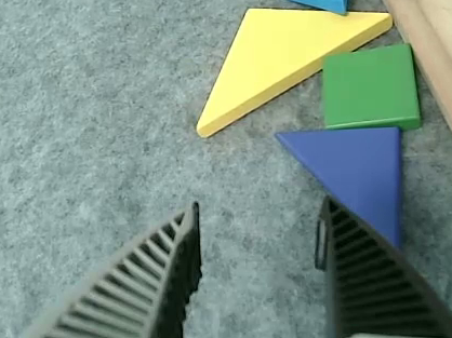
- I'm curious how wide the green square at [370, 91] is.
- roughly 3.3 centimeters
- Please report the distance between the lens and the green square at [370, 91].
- roughly 17.8 centimeters
